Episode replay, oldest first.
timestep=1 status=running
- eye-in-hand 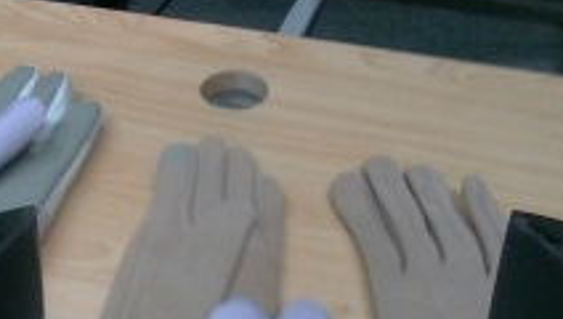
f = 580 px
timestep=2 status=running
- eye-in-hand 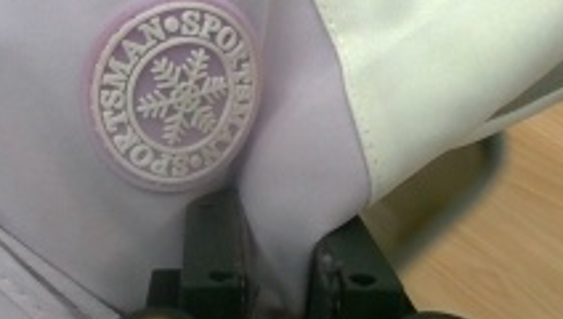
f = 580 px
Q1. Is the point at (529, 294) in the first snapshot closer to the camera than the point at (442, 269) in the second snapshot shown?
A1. yes

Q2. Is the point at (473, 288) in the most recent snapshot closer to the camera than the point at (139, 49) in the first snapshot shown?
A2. yes

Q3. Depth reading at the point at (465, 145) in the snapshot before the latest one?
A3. 39.6 cm

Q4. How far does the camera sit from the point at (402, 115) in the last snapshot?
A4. 8.9 cm

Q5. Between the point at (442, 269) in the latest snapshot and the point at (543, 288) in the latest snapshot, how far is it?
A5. 4.9 cm

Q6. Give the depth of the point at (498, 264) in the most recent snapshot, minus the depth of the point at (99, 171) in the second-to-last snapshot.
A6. -5.7 cm

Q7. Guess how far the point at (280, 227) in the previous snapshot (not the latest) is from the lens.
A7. 32.9 cm

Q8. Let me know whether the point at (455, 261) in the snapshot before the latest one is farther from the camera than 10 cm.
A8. yes

